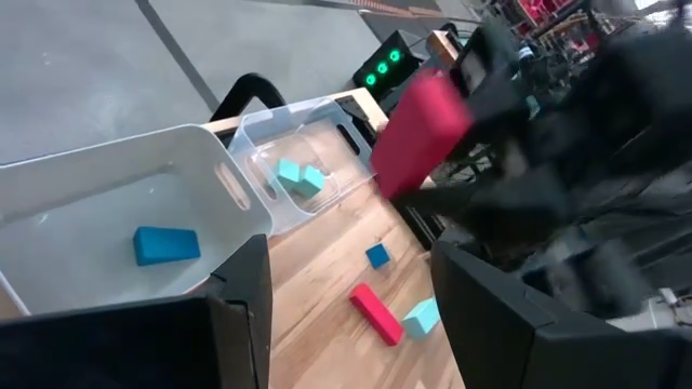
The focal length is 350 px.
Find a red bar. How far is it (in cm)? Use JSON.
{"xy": [366, 302], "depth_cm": 46.9}
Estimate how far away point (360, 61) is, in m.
2.78
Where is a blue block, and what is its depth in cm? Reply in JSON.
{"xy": [164, 244], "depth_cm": 33.4}
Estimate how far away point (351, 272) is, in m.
0.50
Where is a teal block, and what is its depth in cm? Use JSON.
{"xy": [422, 319], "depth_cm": 49.9}
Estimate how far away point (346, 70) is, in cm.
256.4
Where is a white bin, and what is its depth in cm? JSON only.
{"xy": [159, 178], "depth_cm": 37.6}
